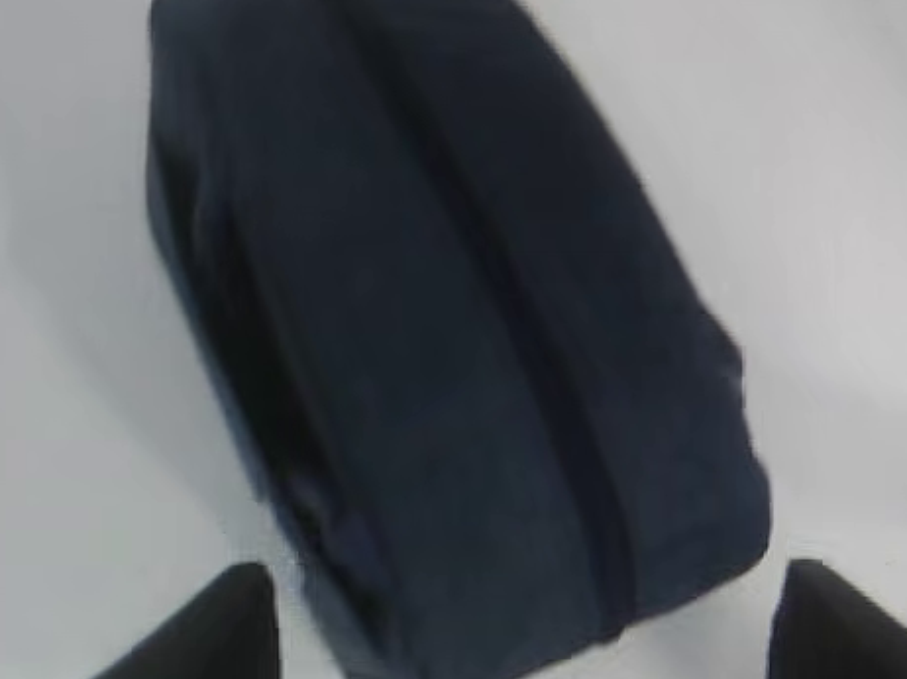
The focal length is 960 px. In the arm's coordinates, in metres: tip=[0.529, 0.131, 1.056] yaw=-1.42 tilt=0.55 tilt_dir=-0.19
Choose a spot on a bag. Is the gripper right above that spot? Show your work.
Bag: at (580, 515)
Spot straight below the gripper: (419, 577)
Error right in the image ≈ 0.040 m
Error up in the image ≈ 0.015 m
Image right, in the arm's axes = (cos(yaw), sin(yaw)) = (cos(-1.42), sin(-1.42)) = (0.150, -0.989)
Image up, in the arm's axes = (-sin(yaw), cos(yaw)) = (0.989, 0.150)
Move = error right × image right + error up × image up = 0.040 × (0.150, -0.989) + 0.015 × (0.989, 0.150) = (0.021, -0.037) m
New position = tip + move = (0.529, 0.131) + (0.021, -0.037) = (0.550, 0.094) m
Length of the move = √(0.021² + (-0.037)²) = 0.043 m
Lined up (within 0.02 m)? 0.043 ≥ 0.02, so no
